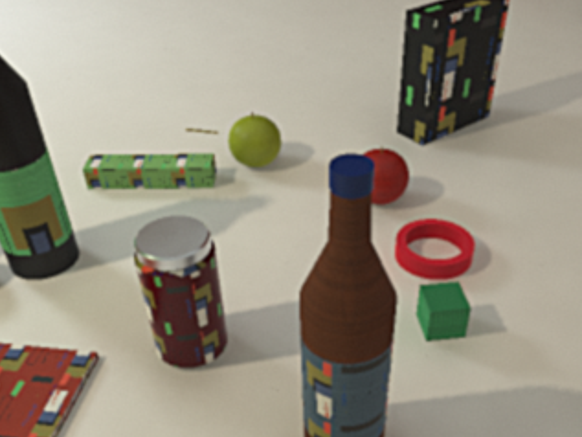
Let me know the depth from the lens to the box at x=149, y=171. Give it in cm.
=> approx. 96.8 centimetres
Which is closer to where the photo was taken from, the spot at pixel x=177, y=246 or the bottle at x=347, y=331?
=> the bottle at x=347, y=331
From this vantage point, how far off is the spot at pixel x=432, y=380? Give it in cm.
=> approx. 65.2 centimetres
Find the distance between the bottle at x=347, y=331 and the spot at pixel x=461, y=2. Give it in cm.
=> approx. 72.9 centimetres
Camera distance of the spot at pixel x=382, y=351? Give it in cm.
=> approx. 48.5 centimetres
